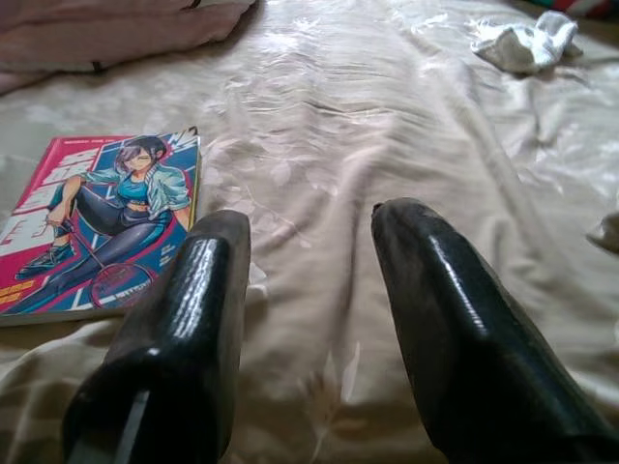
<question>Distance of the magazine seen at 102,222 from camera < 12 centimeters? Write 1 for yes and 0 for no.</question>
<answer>0</answer>
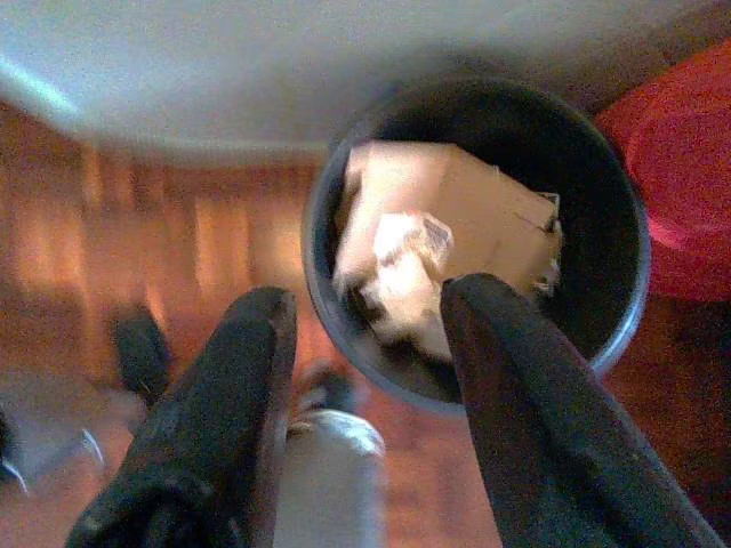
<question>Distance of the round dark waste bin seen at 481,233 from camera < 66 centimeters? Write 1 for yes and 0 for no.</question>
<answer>1</answer>
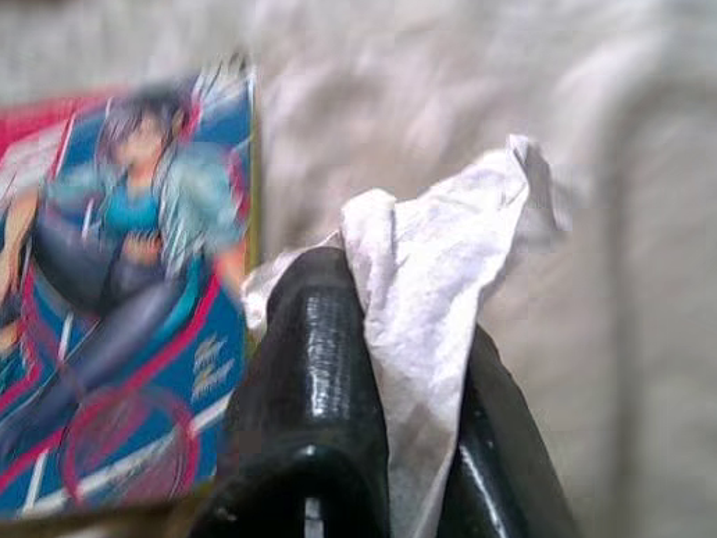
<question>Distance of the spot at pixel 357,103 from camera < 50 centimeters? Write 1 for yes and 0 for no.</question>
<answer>1</answer>
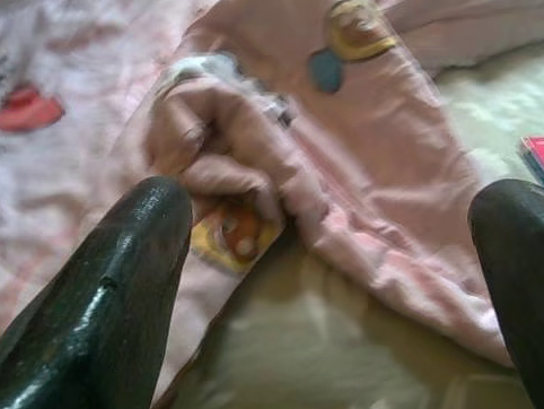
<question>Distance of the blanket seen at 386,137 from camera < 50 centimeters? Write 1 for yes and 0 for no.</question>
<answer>1</answer>
